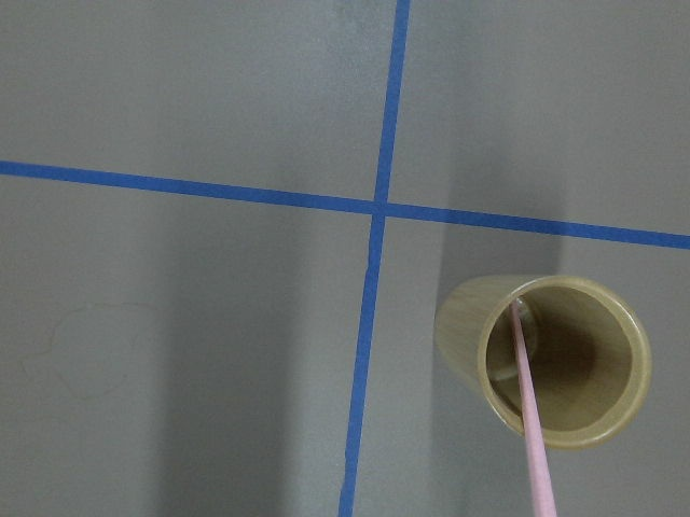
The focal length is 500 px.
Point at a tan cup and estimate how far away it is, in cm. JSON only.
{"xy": [588, 345], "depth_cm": 28.2}
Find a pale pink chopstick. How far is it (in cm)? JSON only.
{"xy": [540, 478], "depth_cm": 19.6}
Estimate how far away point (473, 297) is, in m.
0.285
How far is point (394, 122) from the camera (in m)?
0.366
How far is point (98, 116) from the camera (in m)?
0.367
